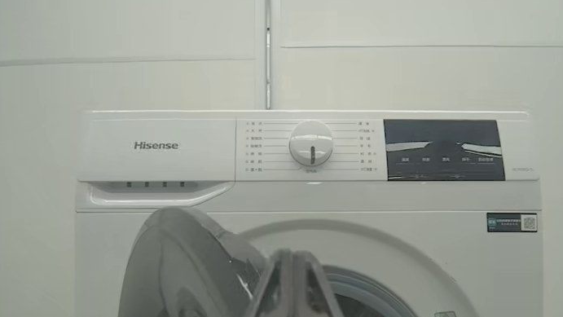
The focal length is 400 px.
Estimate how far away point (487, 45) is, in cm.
99.8
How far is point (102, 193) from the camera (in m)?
0.446
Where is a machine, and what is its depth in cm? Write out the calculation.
Pixel: (309, 165)
Edge pixels: (76, 301), (541, 301)
Size in pixels = 541 - 76 = 465 px
True size ≈ 52.5 cm
Distance from the camera = focal length * true size / size in pixels = 400 * 52.5 / 465 = 45.2 cm
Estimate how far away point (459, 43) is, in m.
0.999
